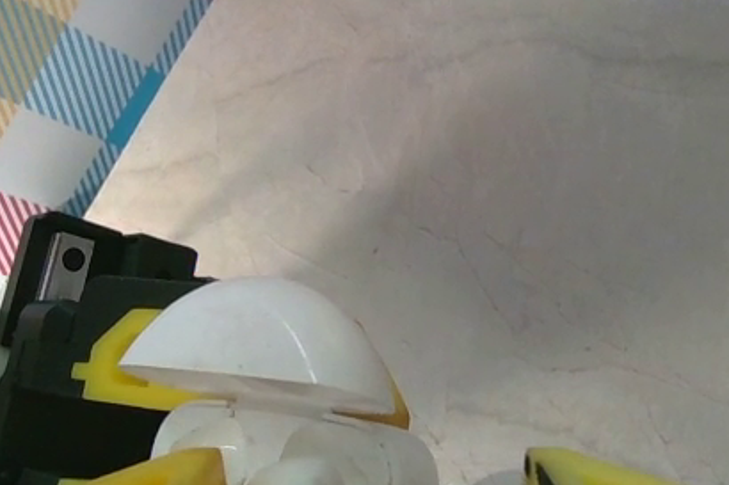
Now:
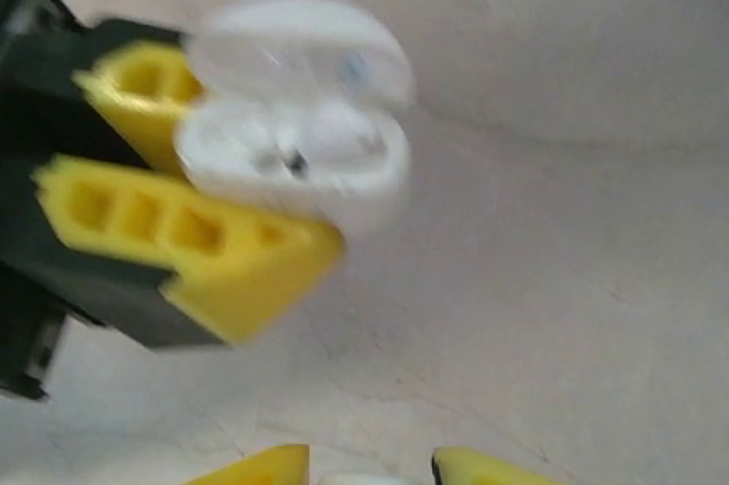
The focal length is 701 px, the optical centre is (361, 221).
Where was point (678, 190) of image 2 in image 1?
out of view
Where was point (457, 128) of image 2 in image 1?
[625, 70]
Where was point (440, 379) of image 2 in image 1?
[634, 343]
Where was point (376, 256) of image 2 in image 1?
[550, 221]
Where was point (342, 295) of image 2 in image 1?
[519, 266]
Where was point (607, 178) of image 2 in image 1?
out of view
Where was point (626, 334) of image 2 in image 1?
out of view
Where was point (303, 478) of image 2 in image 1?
on the gripper
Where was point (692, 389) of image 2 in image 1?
out of view
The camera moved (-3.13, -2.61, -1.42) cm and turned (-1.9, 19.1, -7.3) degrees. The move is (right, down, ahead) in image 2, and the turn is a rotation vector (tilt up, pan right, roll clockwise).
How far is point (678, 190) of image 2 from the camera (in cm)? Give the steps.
In image 1: out of view, so can't triangulate
Depth by eye: about 32.8 cm
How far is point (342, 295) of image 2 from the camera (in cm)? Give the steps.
In image 1: (519, 266)
Lens distortion: small
With the camera's turn undone = (519, 266) rotated by (1.9, -19.1, 7.3) degrees = (278, 246)
Parallax in x = 278 - 342 = -64 px
Pixels from centre = 278 - 361 = -83 px
Depth = (focal length * move right - pixels from centre * move ahead) / parallax = (701 * (-3.13) - (-83) * (-1.42)) / (-64) = (-2194.13 - 117.86) / (-64) = -2311.99 / (-64) = 36.1 cm
